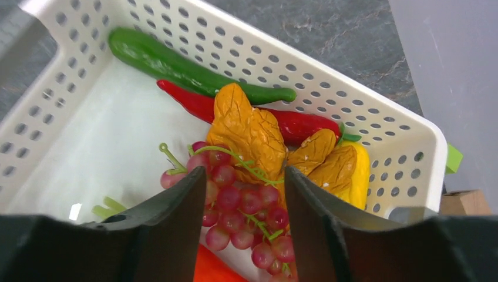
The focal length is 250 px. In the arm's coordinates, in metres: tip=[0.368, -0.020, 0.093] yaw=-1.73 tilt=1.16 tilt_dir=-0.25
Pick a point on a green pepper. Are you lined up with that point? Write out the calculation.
Green pepper: pixel (137, 49)
Going straight down, the gripper lands at: (233, 179)
Gap right in the image: about -0.081 m
Gap up in the image: about 0.107 m
Image right, in the arm's axes = (cos(yaw), sin(yaw)) = (cos(-1.73), sin(-1.73)) = (-0.159, -0.987)
Image up, in the arm's axes = (-sin(yaw), cos(yaw)) = (0.987, -0.159)
Move = gap right * image right + gap up * image up = -0.081 * (-0.159, -0.987) + 0.107 * (0.987, -0.159) = (0.118, 0.063) m
New position = tip + move = (0.368, -0.020) + (0.118, 0.063) = (0.486, 0.043) m
Length of the move = sqrt(0.118^2 + 0.063^2) = 0.134 m
Lined up (within 0.02 m)? 0.134 >= 0.02, so no
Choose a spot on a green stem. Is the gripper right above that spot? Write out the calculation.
Green stem: pixel (163, 147)
Going straight down, the gripper lands at: (233, 179)
Gap right in the image: about -0.055 m
Gap up in the image: about 0.030 m
Image right, in the arm's axes = (cos(yaw), sin(yaw)) = (cos(-1.73), sin(-1.73)) = (-0.159, -0.987)
Image up, in the arm's axes = (-sin(yaw), cos(yaw)) = (0.987, -0.159)
Move = gap right * image right + gap up * image up = -0.055 * (-0.159, -0.987) + 0.030 * (0.987, -0.159) = (0.038, 0.050) m
New position = tip + move = (0.368, -0.020) + (0.038, 0.050) = (0.406, 0.030) m
Length of the move = sqrt(0.038^2 + 0.050^2) = 0.063 m
Lined up (within 0.02 m)? 0.063 >= 0.02, so no
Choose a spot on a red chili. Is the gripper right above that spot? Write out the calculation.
Red chili: pixel (299, 124)
Going straight down, the gripper lands at: (233, 179)
Gap right in the image: about 0.061 m
Gap up in the image: about 0.050 m
Image right, in the arm's axes = (cos(yaw), sin(yaw)) = (cos(-1.73), sin(-1.73)) = (-0.159, -0.987)
Image up, in the arm's axes = (-sin(yaw), cos(yaw)) = (0.987, -0.159)
Move = gap right * image right + gap up * image up = 0.061 * (-0.159, -0.987) + 0.050 * (0.987, -0.159) = (0.040, -0.068) m
New position = tip + move = (0.368, -0.020) + (0.040, -0.068) = (0.408, -0.088) m
Length of the move = sqrt(0.040^2 + (-0.068)^2) = 0.079 m
Lined up (within 0.02 m)? 0.079 >= 0.02, so no
